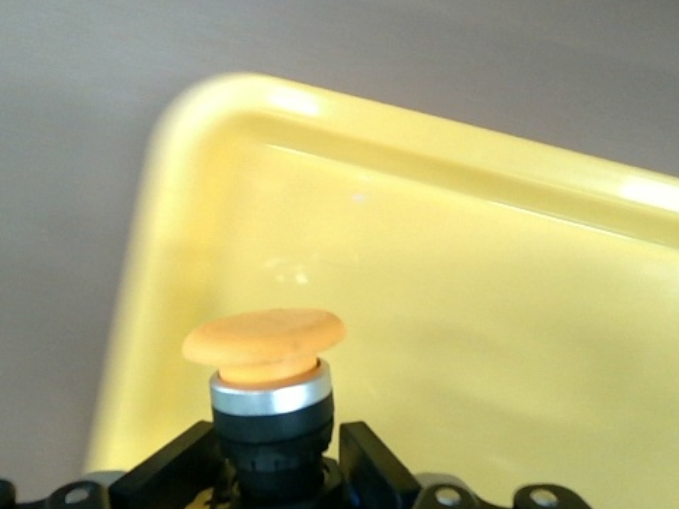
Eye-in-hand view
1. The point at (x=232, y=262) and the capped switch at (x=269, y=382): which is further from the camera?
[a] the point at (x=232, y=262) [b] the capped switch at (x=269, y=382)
a
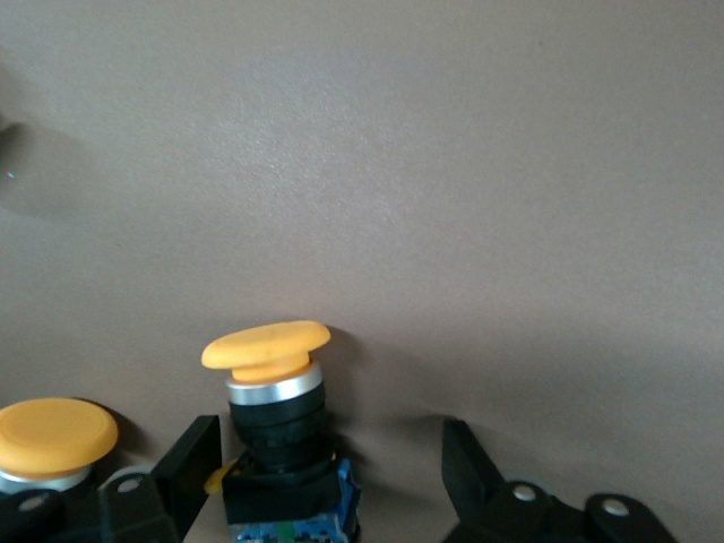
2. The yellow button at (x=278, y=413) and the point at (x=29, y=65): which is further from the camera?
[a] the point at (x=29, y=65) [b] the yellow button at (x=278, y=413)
a
